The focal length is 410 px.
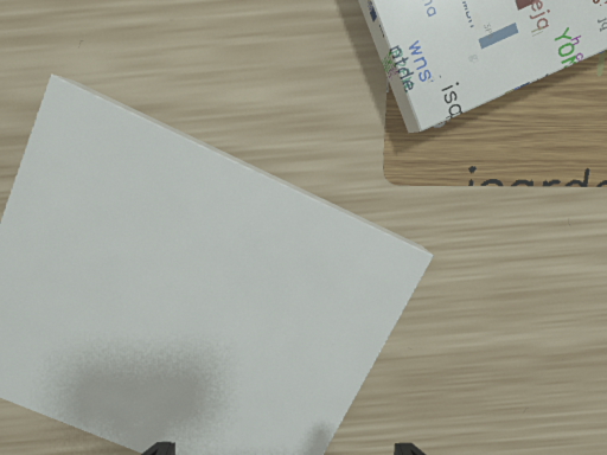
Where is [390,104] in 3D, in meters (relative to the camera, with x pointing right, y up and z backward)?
(0.044, 0.062, -0.208)

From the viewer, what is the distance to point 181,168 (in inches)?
7.58

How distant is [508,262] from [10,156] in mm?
270

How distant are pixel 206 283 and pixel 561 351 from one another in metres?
0.204

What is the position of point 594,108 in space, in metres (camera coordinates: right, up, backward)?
(0.149, 0.061, -0.209)

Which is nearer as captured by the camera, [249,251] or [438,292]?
[249,251]

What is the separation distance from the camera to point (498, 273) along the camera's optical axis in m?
0.227

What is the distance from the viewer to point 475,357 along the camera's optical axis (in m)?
0.236

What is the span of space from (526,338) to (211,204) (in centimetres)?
19.1

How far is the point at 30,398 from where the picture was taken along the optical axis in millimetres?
215

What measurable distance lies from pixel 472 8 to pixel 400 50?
3.5 cm

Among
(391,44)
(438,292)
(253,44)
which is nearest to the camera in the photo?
(391,44)

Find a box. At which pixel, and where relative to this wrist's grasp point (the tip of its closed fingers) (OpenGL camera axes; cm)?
(185, 288), offset (-5.3, 4.6, -6.5)

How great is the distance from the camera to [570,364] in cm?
23.8

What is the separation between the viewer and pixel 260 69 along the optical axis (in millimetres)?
205

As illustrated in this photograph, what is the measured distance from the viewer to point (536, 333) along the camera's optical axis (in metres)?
0.234

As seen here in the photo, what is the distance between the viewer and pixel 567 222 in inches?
8.71

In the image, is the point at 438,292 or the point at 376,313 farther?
the point at 438,292
